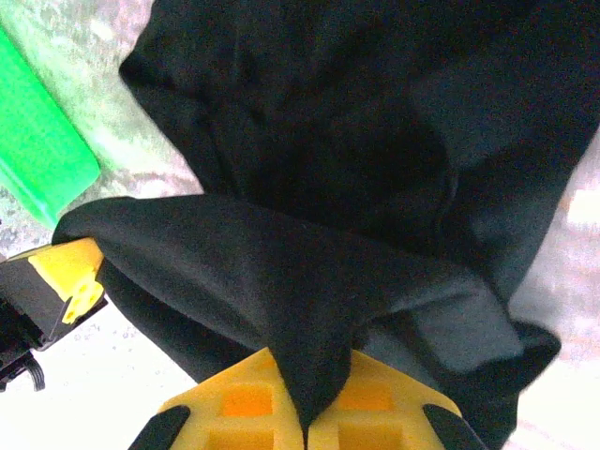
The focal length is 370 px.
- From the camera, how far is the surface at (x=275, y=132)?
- 20.7 centimeters
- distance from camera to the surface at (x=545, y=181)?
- 12.7 centimeters
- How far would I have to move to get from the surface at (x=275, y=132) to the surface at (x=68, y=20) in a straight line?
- 24.7 centimeters
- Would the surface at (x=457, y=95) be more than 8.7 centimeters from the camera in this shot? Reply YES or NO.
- YES
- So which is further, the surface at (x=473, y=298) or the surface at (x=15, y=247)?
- the surface at (x=15, y=247)
